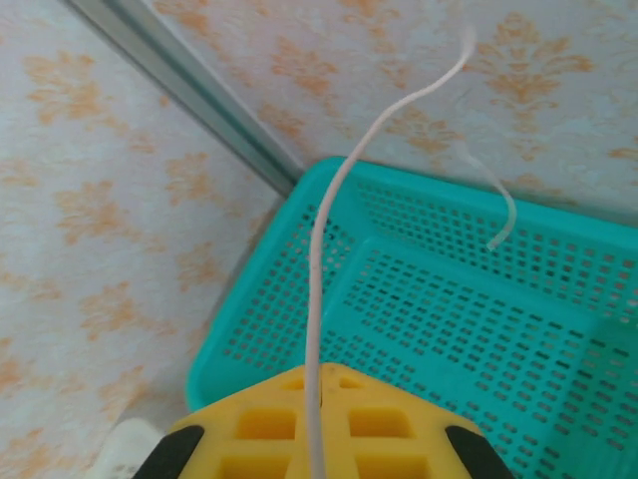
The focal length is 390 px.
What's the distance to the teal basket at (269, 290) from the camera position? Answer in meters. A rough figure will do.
0.38
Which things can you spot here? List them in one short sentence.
I can see a teal plastic basket, white cords, a yellow gripper, a grey metallic strip, a blurry white object and a floral-patterned surface.
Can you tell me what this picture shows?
A yellow gripper is in front of a teal perforated basket, with a thin white cord stretching up through the view and orange floral patterns on the pale surfaces around it.
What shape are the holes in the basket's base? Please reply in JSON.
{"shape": "rectangular"}
